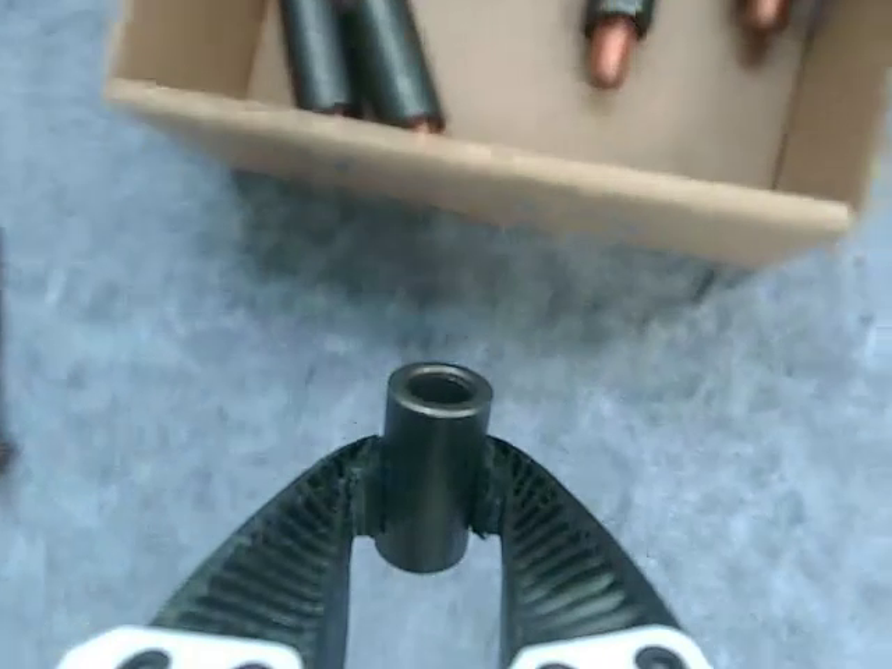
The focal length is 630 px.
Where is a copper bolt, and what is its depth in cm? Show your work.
Location: (615, 38)
Edge pixels: (591, 45), (630, 57)
Apparent size = √((630 - 591)² + (57 - 45)²) = 41 px
Real size ≈ 1.0 cm
Distance from the camera = focal length × real size / apparent size = 630 × 1.0 / 41 = 15.4 cm
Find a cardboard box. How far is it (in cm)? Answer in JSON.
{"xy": [722, 160], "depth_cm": 16.4}
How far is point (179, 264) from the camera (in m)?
0.186
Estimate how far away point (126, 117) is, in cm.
19.1
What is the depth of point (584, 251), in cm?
17.0
